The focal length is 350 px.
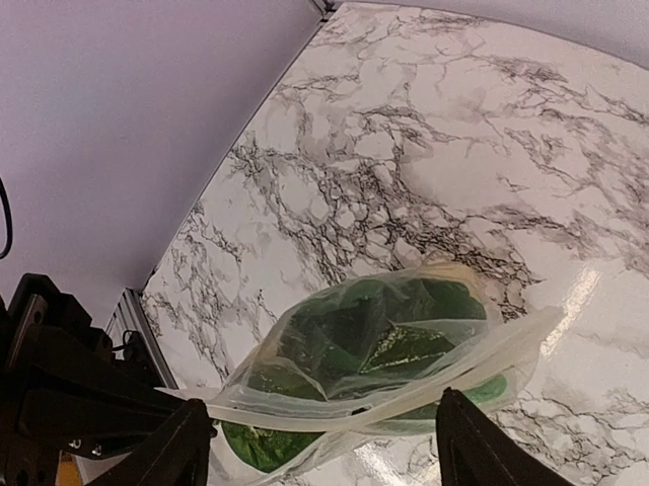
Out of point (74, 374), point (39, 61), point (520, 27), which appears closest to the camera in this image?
point (74, 374)

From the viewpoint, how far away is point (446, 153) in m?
0.355

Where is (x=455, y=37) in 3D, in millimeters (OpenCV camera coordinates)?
(186, -270, 388)

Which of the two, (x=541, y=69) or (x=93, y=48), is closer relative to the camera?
(x=541, y=69)

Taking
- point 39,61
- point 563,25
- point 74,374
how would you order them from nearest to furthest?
point 74,374 < point 563,25 < point 39,61

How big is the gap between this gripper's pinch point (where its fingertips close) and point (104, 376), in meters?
0.087

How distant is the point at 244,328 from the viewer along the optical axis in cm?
44.5

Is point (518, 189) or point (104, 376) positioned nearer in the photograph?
point (104, 376)

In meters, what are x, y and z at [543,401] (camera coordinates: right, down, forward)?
(0.192, 0.136, 0.232)

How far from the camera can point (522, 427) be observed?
234mm

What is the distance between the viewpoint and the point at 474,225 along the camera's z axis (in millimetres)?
317

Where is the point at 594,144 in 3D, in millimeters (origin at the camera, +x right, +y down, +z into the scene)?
(274, -95, 259)

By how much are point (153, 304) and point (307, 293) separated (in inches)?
13.81

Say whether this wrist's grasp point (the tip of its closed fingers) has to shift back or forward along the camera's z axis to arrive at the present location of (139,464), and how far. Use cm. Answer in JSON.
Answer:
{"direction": "back", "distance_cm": 3.5}

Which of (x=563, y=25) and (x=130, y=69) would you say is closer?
(x=563, y=25)

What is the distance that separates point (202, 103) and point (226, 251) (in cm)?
28.1

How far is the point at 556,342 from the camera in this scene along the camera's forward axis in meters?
0.242

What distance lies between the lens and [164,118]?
21.66 inches

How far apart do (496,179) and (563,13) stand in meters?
0.236

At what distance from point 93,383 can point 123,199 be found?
55.8 centimetres

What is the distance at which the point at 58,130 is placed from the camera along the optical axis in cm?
44.2

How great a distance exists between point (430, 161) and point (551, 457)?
31.9cm

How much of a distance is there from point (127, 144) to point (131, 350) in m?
0.383

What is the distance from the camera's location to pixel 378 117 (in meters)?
0.421

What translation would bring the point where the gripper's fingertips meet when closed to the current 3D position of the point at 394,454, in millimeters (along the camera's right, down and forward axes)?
(75, 154, 195)

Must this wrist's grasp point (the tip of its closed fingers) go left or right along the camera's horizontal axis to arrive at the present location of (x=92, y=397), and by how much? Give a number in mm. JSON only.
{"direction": "left", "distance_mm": 91}

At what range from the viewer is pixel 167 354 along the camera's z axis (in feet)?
1.736
